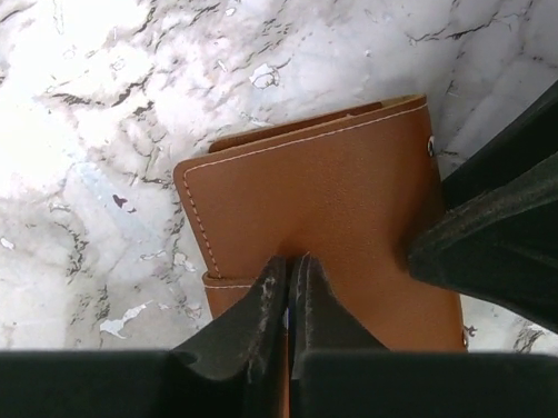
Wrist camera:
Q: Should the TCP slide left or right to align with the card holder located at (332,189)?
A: right
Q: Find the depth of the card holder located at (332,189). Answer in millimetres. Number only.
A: 144
